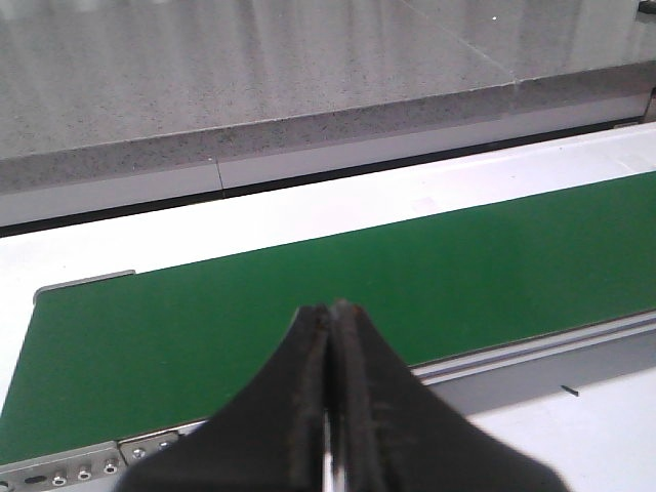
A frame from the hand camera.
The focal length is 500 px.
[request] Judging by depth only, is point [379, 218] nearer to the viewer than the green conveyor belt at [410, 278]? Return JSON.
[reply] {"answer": false}
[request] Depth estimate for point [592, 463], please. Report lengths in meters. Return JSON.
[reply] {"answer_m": 0.337}
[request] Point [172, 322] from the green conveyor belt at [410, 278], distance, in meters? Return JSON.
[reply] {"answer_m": 0.182}
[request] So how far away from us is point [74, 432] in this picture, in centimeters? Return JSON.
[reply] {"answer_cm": 30.5}
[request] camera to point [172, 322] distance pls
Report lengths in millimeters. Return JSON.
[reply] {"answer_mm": 372}
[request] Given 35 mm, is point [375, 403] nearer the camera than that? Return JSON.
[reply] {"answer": false}
